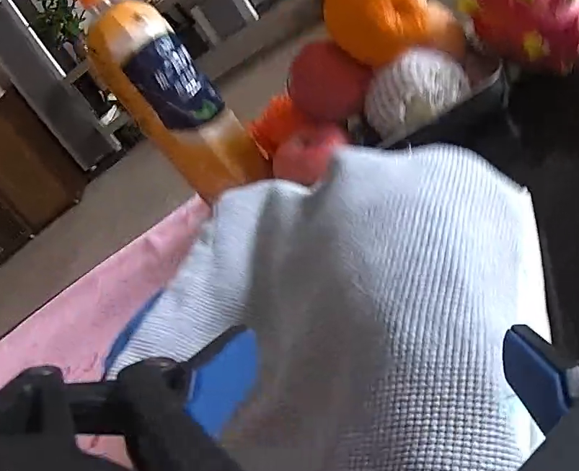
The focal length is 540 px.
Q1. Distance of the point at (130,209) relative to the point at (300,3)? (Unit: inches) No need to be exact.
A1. 43

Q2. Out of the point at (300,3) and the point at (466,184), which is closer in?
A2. point at (466,184)

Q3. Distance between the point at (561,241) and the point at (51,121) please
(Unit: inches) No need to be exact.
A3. 97

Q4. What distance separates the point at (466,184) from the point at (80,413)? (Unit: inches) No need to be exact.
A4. 9

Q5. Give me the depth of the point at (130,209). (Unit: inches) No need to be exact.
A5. 77

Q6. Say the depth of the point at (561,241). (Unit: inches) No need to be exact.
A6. 13

